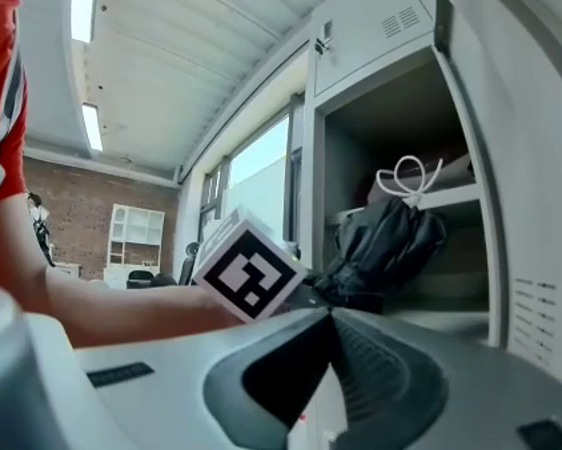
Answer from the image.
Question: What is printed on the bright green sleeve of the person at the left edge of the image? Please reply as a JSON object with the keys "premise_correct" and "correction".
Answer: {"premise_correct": false, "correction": "The sleeve at the left edge is not bright green; it is red with dark and white stripes."}

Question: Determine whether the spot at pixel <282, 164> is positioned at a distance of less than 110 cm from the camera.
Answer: no

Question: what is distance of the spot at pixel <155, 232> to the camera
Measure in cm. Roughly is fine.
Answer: ~394 cm

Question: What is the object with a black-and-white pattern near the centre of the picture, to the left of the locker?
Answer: A cube-shaped fiducial marker

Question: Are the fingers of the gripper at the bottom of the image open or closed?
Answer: Closed, or nearly so

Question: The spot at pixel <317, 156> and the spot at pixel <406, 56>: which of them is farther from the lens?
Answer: the spot at pixel <317, 156>

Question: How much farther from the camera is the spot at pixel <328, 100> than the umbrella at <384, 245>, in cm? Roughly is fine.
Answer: ~14 cm

